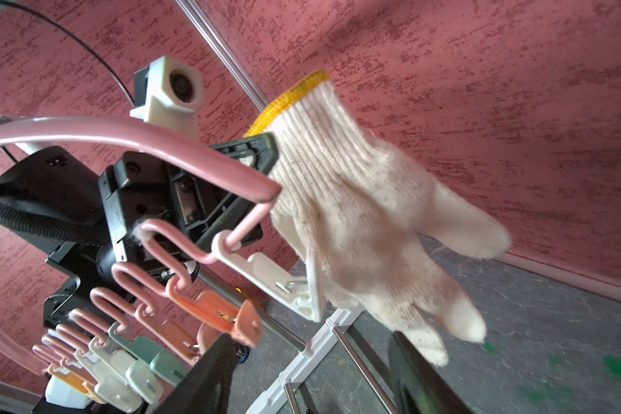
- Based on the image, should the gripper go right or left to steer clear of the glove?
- Left
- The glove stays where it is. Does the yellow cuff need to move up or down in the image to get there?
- Down
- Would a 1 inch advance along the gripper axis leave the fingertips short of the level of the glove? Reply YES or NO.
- YES
